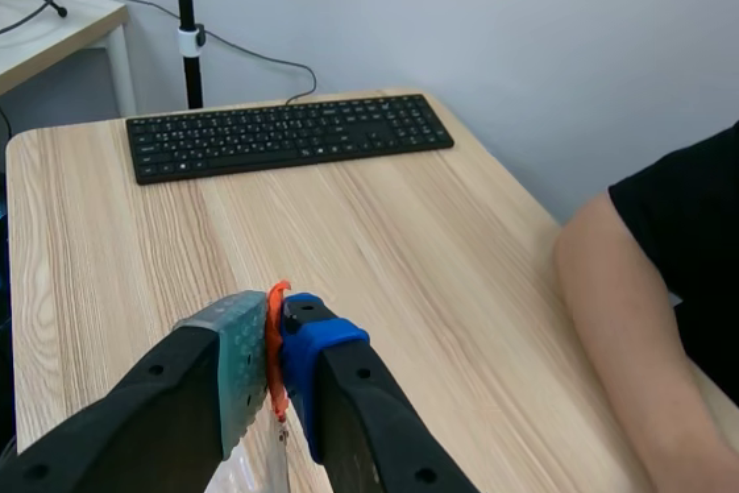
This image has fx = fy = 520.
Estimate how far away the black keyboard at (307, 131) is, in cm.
68.9
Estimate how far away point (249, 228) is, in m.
0.559
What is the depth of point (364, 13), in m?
0.744
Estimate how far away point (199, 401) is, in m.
0.095
